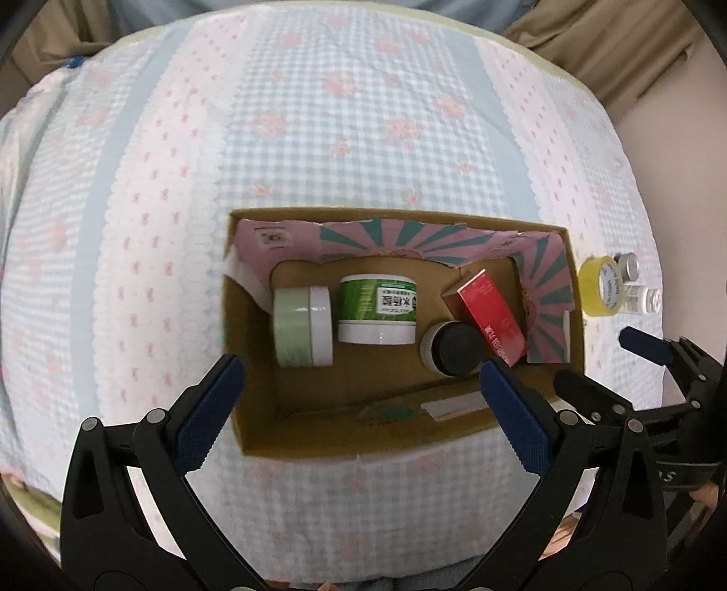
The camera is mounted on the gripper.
### Find which of the point at [267, 138] and the green-labelled tub seen at [377, 309] lies farther from the camera.
The point at [267, 138] is further away.

### What's farther from the viewpoint: the pale green jar seen at [302, 328] or the point at [530, 167]?
That's the point at [530, 167].

### How far is the point at [529, 102] from me, looking through this camera?
Close to 0.373 metres.

### Would you say the point at [155, 176] or the point at [313, 515] is farther from the camera?
My answer is the point at [155, 176].

### What's the z-distance of the point at [348, 53] from the camera?
That's 0.335 metres.

